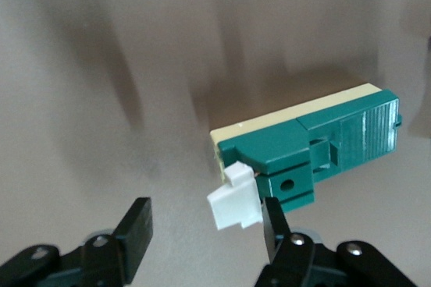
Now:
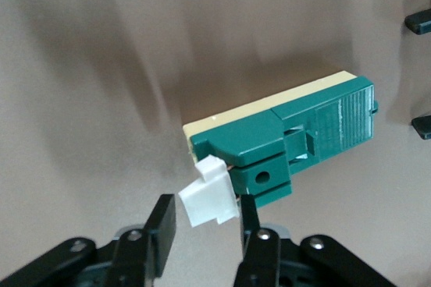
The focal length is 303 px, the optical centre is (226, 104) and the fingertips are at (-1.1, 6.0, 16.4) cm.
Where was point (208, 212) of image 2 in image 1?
[234, 216]
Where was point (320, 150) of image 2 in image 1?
[343, 160]
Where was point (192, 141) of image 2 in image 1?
[220, 147]
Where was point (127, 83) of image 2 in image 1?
[159, 88]
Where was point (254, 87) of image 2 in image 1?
[280, 96]
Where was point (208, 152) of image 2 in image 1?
[236, 158]
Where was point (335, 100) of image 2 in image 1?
[359, 113]
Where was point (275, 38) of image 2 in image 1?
[302, 48]
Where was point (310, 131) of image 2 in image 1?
[334, 142]
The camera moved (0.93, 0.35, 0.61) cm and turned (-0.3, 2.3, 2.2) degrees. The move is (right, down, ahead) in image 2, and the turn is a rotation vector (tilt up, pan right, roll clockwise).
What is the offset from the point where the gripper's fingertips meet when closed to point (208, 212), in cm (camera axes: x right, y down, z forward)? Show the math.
Match in image 1: (234, 216)
Lens distortion: small
Without the rotation = (234, 216) rotated by (0.3, -2.3, -2.2) degrees = (226, 214)
Parallax in x = 226 − 208 = 18 px
Pixels from centre = 226 − 226 = 0 px
Depth = (focal length × move right − pixels from centre × move ahead) / parallax = (303 × 0.93 − 0 × 0.61) / 18 = (281.79 − 0) / 18 = 281.79 / 18 = 15.7 cm
Right of the camera = (x − centre x) × depth / focal length = (208 − 226) × 15.7 / 303 = -0.9 cm
Down from the camera = (y − centre y) × depth / focal length = (212 − 104) × 15.7 / 303 = 5.6 cm
Offset = (right, down, depth) − fingertips = (-0.9, 5.6, 15.7) − (-1.1, 6.0, 16.4) = (0.2, -0.4, -0.7) cm
Between the fingers? yes
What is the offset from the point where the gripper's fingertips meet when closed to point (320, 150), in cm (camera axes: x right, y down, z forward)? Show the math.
Match in image 1: (343, 160)
Lens distortion: small
Without the rotation = (343, 160) rotated by (0.3, -2.3, -2.2) degrees = (331, 153)
Parallax in x = 331 − 320 = 11 px
Pixels from centre = 331 − 226 = 105 px
Depth = (focal length × move right − pixels from centre × move ahead) / parallax = (303 × 0.93 − 105 × 0.61) / 11 = (281.79 − 64.05) / 11 = 217.74 / 11 = 19.8 cm
Right of the camera = (x − centre x) × depth / focal length = (320 − 226) × 19.8 / 303 = 6.1 cm
Down from the camera = (y − centre y) × depth / focal length = (150 − 104) × 19.8 / 303 = 3.0 cm
Offset = (right, down, depth) − fingertips = (6.1, 3.0, 19.8) − (-1.1, 6.0, 16.4) = (7.2, -3.0, 3.4) cm
Between the fingers? no
